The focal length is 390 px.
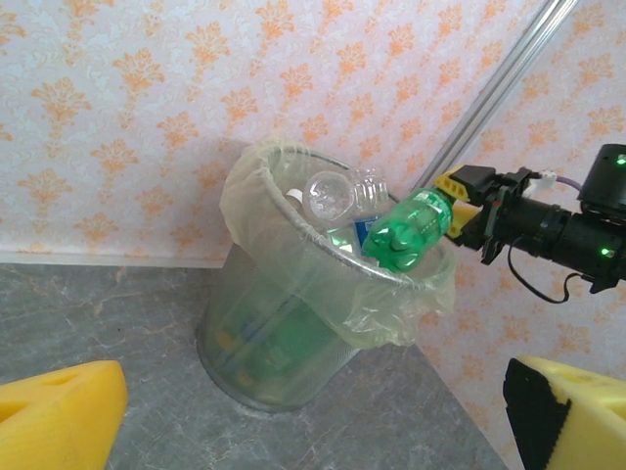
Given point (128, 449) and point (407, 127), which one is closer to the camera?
point (128, 449)

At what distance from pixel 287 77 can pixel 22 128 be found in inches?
13.66

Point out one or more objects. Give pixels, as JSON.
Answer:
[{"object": "clear crumpled plastic bottle", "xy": [338, 193]}]

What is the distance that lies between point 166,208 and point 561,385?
2.026 ft

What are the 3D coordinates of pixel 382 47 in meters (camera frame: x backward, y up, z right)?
(-0.609, 0.300, 0.119)

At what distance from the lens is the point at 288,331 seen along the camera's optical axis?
428 mm

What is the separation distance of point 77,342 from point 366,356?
465mm

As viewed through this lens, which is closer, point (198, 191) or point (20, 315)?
point (20, 315)

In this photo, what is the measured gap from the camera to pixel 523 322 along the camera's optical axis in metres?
0.715

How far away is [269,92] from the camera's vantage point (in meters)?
0.572

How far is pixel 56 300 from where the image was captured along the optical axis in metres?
0.497

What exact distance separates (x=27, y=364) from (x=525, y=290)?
777mm

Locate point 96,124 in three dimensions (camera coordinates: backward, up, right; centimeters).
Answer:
(-48.9, 14.2, -27.2)

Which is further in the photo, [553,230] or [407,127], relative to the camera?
[407,127]

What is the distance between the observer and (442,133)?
813 millimetres

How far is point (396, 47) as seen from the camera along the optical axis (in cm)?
62.1

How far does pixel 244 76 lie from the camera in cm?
53.8

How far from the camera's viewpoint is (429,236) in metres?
0.398
